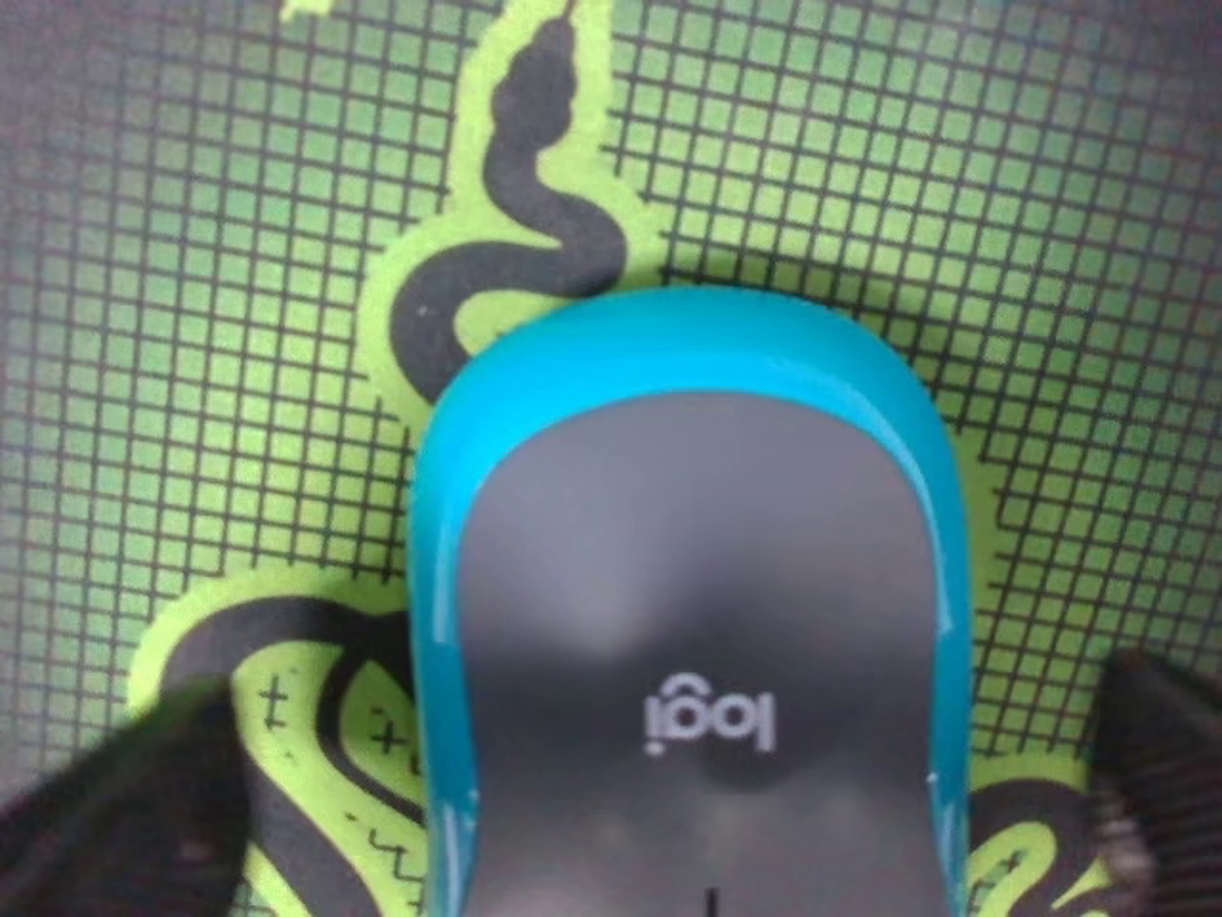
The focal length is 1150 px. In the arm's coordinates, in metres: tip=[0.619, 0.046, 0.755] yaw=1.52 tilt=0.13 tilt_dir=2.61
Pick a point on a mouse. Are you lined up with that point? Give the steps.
Mouse: at (688, 631)
Spot straight below the gripper: (653, 748)
Offset right in the picture ≈ 0.002 m
Offset up in the picture ≈ 0.022 m
Picture right, in the arm's axes = (cos(yaw), sin(yaw)) = (cos(1.52), sin(1.52)) = (0.051, 0.999)
Picture up, in the arm's axes = (-sin(yaw), cos(yaw)) = (-0.999, 0.051)
Move = offset right × picture right + offset up × picture up = 0.002 × (0.051, 0.999) + 0.022 × (-0.999, 0.051) = (-0.022, 0.003) m
Target = tip + move = (0.619, 0.046) + (-0.022, 0.003) = (0.597, 0.049) m
Distance to move = √((-0.022)² + 0.003²) = 0.022 m
Lined up (within 0.02 m)? 0.022 ≥ 0.02, so no
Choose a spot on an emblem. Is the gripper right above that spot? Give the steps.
Emblem: at (535, 211)
Spot straight below the gripper: (653, 748)
Offset right in the picture ≈ -0.011 m
Offset up in the picture ≈ 0.055 m
Picture right, in the arm's axes = (cos(yaw), sin(yaw)) = (cos(1.52), sin(1.52)) = (0.051, 0.999)
Picture up, in the arm's axes = (-sin(yaw), cos(yaw)) = (-0.999, 0.051)
Move = offset right × picture right + offset up × picture up = -0.011 × (0.051, 0.999) + 0.055 × (-0.999, 0.051) = (-0.056, -0.008) m
Target = tip + move = (0.619, 0.046) + (-0.056, -0.008) = (0.563, 0.038) m
Distance to move = √((-0.056)² + (-0.008)²) = 0.057 m
Lined up (within 0.02 m)? 0.057 ≥ 0.02, so no
